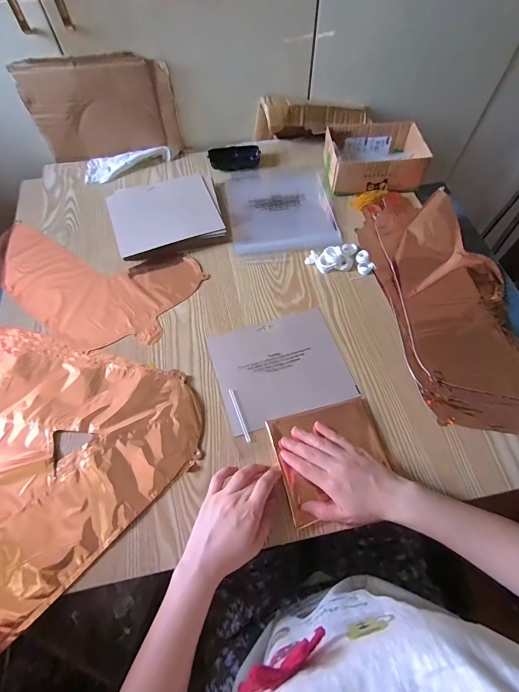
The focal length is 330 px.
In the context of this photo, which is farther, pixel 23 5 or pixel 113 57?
pixel 113 57

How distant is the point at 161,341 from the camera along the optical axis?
0.534m

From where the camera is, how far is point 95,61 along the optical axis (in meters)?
0.608

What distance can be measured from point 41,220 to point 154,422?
509 millimetres

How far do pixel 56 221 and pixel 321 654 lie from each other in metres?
0.784

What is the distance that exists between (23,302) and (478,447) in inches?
29.44

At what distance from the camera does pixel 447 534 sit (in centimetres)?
36.6

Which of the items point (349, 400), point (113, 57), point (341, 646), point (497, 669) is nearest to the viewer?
point (497, 669)

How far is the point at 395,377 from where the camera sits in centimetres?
49.8

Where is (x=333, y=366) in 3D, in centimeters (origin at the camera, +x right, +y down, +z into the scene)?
(11.4, 3.2, 50.9)

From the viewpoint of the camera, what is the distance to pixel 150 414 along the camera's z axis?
474 mm

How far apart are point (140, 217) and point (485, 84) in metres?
0.907

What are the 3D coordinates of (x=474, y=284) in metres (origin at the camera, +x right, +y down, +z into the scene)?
(0.386, -0.111, 0.597)

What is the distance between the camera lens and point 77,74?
0.616 meters

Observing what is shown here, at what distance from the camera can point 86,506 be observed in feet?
1.376

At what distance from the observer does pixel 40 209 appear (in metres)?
0.689

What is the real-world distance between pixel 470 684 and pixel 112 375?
0.491 metres

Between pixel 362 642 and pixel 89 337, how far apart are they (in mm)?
510

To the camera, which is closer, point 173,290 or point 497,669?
point 497,669

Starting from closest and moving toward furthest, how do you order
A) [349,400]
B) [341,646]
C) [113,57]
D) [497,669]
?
1. [497,669]
2. [341,646]
3. [349,400]
4. [113,57]

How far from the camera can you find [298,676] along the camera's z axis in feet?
0.759

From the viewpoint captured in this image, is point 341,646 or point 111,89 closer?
point 341,646

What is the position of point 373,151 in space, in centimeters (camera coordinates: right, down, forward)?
(24.8, -42.3, 72.4)
